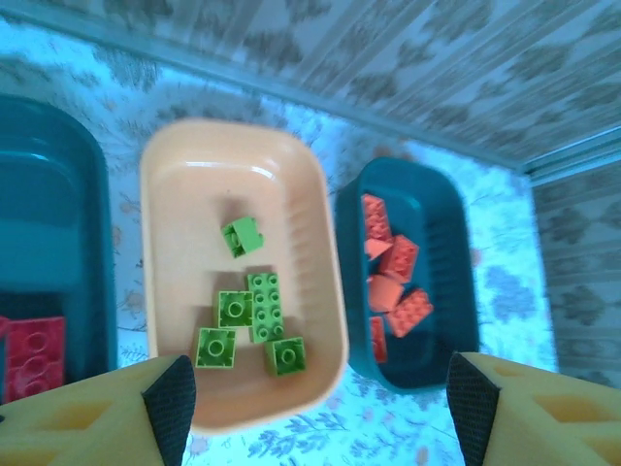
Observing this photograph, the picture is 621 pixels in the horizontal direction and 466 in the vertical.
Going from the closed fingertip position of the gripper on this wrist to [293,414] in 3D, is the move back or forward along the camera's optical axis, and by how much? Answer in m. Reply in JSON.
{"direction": "forward", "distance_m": 0.202}

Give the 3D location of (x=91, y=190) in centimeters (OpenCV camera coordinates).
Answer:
(-17.0, -3.3, 28.7)

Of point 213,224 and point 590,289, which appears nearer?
point 213,224

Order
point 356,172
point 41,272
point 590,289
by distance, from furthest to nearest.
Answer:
point 590,289 > point 356,172 > point 41,272

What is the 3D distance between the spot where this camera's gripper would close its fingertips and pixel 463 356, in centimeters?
3.4

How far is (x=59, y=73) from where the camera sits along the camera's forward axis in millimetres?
322

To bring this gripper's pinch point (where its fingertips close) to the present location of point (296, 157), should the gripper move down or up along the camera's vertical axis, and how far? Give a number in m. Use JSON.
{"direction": "up", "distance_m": 0.108}

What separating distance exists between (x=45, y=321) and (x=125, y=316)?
0.195 ft

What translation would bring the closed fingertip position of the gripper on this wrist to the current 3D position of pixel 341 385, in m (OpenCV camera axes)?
(0.027, 0.126, 0.304)

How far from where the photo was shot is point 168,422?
7.9 cm

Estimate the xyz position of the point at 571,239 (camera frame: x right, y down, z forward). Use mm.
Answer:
(461, 10, 669)

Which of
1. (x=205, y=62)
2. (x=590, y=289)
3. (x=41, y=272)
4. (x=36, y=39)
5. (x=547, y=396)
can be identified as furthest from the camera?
(x=590, y=289)

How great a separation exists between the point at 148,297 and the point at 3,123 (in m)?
0.158

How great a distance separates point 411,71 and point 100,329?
42.3 centimetres

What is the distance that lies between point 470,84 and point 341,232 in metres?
0.263

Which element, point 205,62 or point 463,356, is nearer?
point 463,356

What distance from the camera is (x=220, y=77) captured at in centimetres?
41.2

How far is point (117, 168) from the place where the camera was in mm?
331

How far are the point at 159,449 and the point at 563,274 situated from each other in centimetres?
77.0

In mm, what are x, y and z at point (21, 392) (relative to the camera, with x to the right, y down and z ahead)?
(-192, 104, 246)

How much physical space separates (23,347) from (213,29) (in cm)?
32.8

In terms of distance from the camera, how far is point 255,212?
0.384m

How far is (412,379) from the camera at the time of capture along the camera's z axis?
0.399 meters

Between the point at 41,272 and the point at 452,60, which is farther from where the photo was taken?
the point at 452,60

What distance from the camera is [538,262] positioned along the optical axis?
0.638 metres

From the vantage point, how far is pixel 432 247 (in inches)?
19.24

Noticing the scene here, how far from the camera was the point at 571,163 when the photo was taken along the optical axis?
2.158 feet
